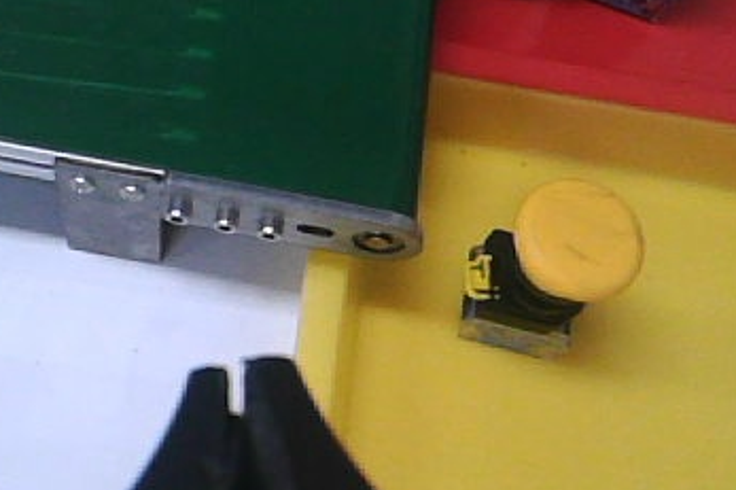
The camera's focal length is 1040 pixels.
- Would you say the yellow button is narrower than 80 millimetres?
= yep
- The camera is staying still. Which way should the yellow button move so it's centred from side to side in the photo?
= left
